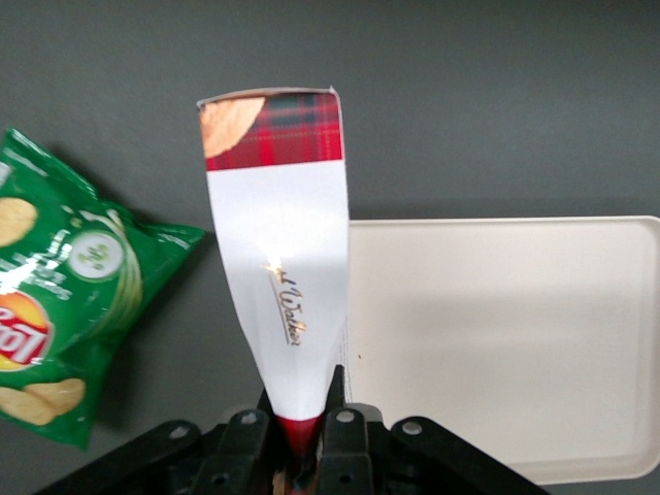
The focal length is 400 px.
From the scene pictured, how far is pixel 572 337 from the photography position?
16.37 inches

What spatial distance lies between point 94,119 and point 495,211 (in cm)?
38.3

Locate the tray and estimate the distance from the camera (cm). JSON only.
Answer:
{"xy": [496, 340], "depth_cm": 40.9}

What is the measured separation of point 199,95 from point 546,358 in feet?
1.406

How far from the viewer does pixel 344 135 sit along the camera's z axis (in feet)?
1.225

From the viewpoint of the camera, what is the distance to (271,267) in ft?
0.396

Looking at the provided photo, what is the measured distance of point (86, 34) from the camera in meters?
0.343

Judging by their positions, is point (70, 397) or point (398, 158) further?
point (398, 158)

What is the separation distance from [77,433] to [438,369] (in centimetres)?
32.2

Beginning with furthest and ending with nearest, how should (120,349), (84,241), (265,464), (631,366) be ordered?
(631,366), (120,349), (84,241), (265,464)

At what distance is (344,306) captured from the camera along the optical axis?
12.8 cm

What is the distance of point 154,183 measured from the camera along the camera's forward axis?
0.362m

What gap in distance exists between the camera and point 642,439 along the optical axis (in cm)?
43.3

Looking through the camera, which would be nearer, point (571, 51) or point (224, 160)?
point (224, 160)

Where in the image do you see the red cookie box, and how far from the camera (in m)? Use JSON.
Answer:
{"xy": [278, 258], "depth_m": 0.120}

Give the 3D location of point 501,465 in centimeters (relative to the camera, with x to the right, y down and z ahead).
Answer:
(4.0, 5.0, 9.3)

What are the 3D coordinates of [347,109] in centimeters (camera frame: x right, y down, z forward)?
(1.3, -13.3, 37.1)

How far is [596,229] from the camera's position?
16.01 inches

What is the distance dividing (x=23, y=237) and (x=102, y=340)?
92mm
